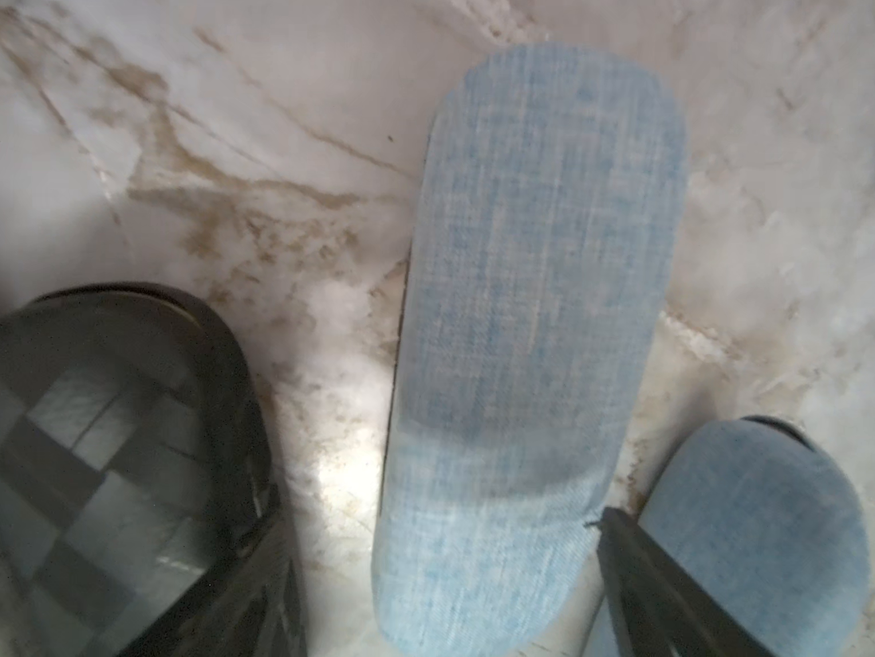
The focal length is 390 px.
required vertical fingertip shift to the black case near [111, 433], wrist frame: up by 2.5 cm
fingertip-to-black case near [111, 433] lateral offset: left by 7.7 cm
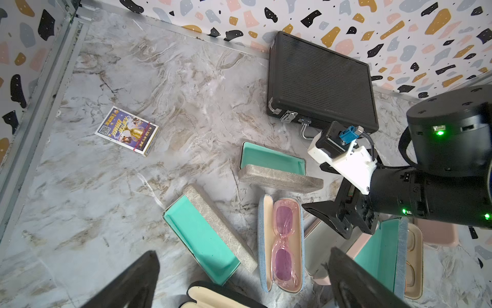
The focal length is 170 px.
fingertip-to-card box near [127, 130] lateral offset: left by 21.5 cm
